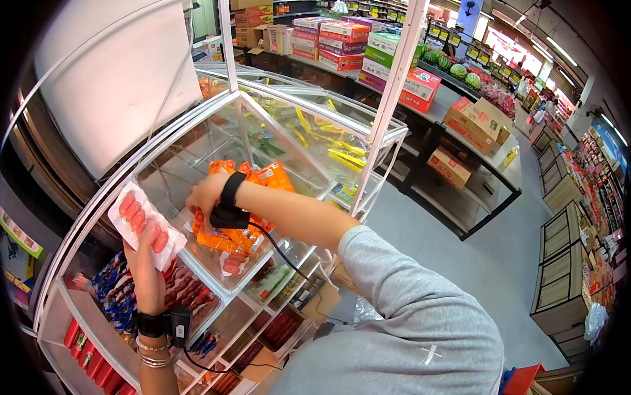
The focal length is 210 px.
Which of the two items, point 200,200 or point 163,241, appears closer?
point 163,241

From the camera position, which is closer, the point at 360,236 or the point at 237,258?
the point at 360,236

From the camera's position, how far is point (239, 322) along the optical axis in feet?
1.89

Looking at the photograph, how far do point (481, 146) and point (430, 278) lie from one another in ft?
4.41

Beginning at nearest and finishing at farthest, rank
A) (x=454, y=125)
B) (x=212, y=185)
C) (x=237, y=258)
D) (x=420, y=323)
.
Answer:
(x=420, y=323) < (x=212, y=185) < (x=237, y=258) < (x=454, y=125)

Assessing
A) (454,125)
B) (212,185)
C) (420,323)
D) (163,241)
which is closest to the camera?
(420,323)

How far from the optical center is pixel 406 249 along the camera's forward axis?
165.1cm

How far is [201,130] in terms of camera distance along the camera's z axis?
0.49 m

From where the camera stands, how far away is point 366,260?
27.7cm

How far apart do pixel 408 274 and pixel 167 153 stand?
584 mm

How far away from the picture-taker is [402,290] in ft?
0.69

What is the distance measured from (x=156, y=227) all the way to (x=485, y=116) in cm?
182.7

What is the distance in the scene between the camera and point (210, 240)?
1.265ft

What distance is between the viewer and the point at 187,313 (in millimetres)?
227

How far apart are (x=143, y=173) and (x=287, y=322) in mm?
892

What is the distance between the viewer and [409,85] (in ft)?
3.74

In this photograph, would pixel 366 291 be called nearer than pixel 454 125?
Yes

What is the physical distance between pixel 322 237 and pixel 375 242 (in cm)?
8.3

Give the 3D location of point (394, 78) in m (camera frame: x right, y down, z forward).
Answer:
(0.101, -0.154, 0.228)

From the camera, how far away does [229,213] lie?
0.33m

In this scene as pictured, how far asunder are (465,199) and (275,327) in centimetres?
187.2

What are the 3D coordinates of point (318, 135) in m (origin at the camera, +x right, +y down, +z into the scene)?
(0.007, -0.166, 0.550)

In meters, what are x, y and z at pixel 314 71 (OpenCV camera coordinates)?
(-0.013, -1.188, 1.746)
